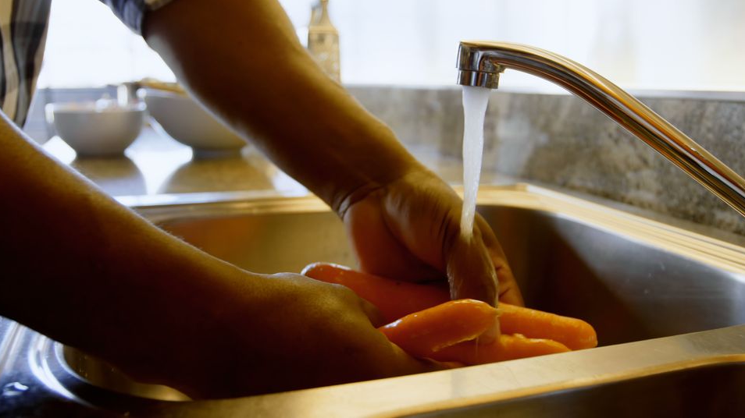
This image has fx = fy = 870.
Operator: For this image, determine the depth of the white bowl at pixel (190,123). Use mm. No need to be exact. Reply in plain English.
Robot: Its depth is about 1049 millimetres.
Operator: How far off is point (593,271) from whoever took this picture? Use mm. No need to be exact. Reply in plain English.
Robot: Looks like 657 millimetres.
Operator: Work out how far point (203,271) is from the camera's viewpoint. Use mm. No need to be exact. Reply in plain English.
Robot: 424 millimetres from the camera.
